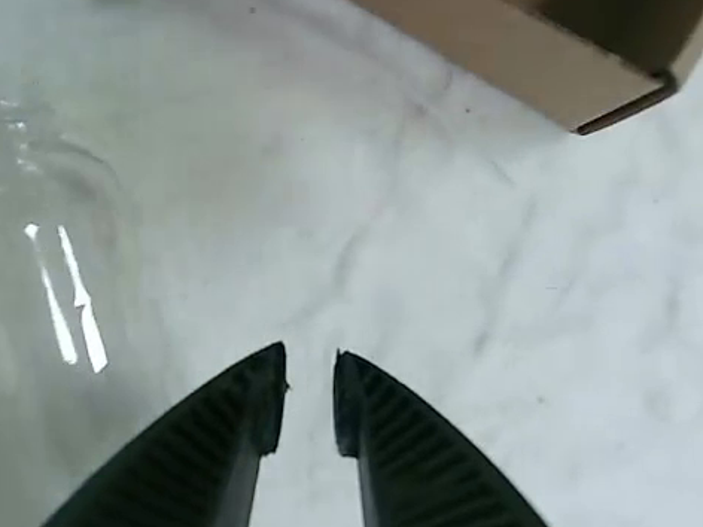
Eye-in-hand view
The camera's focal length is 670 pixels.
[request] From where this photo was taken, how far away is the bottle located at (49, 271) (mm)?
[reply] Approximately 186 millimeters.
[request] In the actual world, the spot at (486, 262) is how far from the bottle located at (49, 271) (mm)?
[reply] Approximately 123 millimeters.
[request] Measure the straight-line distance from the spot at (642, 241) to the spot at (285, 313). [mm]
[reply] Approximately 105 millimeters.
[request] What's the z-distance of the spot at (285, 313) from the camera (mm)?
[reply] Approximately 191 millimeters.
[request] Please estimate how far the spot at (700, 274) lies from the spot at (37, 320). [mm]
[reply] Approximately 189 millimeters.
[request] Does the gap between the lens and the spot at (270, 472) exceed 300 millimeters?
[reply] No.
[request] how far between the spot at (270, 472) and the spot at (215, 49)
[mm]
[reply] Approximately 120 millimeters.
